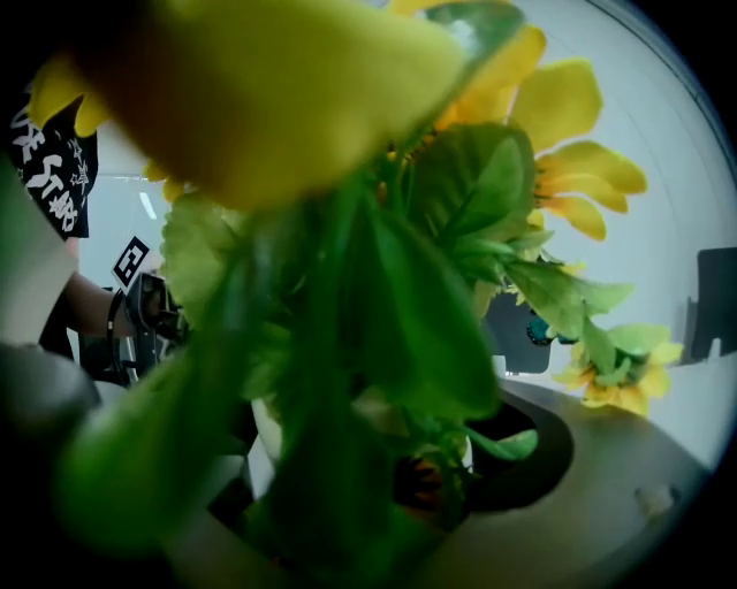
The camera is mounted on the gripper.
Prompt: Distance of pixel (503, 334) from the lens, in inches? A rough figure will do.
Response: Around 13 inches.

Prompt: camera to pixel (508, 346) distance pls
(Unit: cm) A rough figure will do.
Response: Estimated at 31 centimeters.

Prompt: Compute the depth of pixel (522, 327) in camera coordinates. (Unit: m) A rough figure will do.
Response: I'd say 0.29 meters.

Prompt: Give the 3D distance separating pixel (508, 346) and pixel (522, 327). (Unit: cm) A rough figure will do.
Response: Around 5 centimeters.

